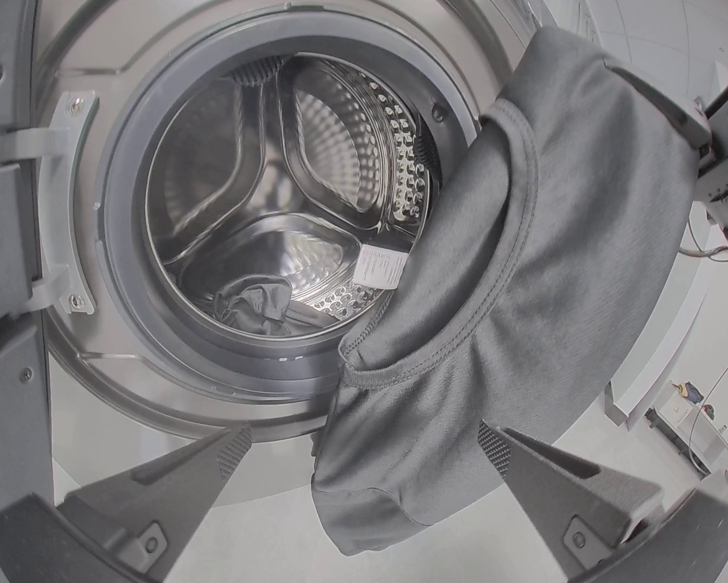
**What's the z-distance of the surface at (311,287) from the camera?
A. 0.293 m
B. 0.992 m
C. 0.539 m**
C.

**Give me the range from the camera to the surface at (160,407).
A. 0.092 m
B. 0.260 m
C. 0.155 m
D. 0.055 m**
C.

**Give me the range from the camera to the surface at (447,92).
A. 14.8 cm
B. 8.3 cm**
A.

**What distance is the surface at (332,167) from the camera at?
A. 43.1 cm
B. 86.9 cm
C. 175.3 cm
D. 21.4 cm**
A.

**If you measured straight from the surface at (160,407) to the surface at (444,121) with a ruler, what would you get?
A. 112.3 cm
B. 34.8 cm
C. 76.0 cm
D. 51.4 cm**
B.

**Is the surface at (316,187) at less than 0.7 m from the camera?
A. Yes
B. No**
A.

